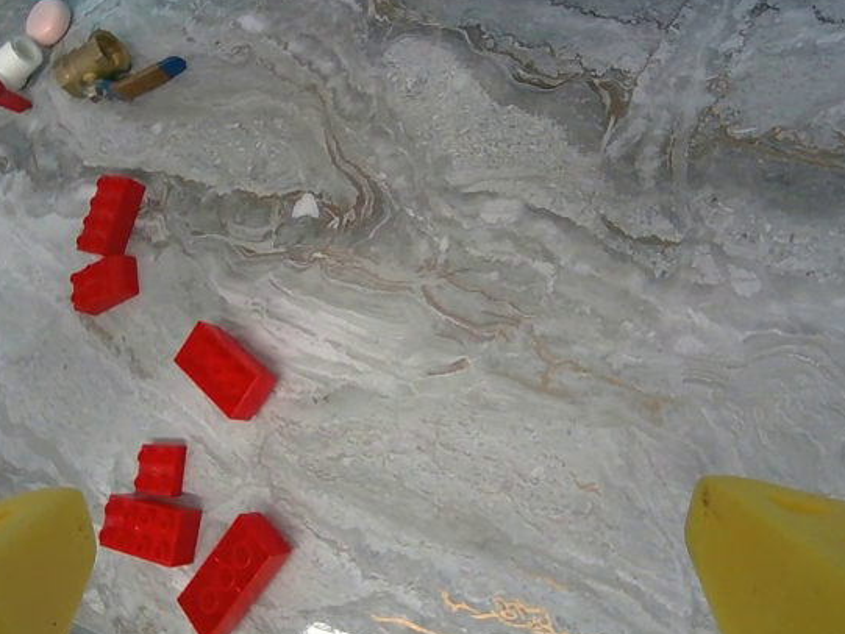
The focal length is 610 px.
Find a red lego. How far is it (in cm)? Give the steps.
Position in the image: (250, 553)
Endpoints: (207, 559), (256, 595)
Size in the image = √((256 - 207)² + (595 - 559)²) = 61 px
Physical size ≈ 3.4 cm
Distance from the camera = focal length · physical size / size in the image = 610 · 3.4 / 61 = 34.0 cm
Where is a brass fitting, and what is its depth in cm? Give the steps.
Position in the image: (102, 60)
Endpoints: (64, 88), (121, 42)
Size in the image = √((121 - 64)² + (88 - 42)²) = 73 px
Physical size ≈ 6.4 cm
Distance from the camera = focal length · physical size / size in the image = 610 · 6.4 / 73 = 53.5 cm
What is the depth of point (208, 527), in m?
0.37
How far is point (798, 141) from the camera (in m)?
0.28
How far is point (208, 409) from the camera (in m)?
0.40
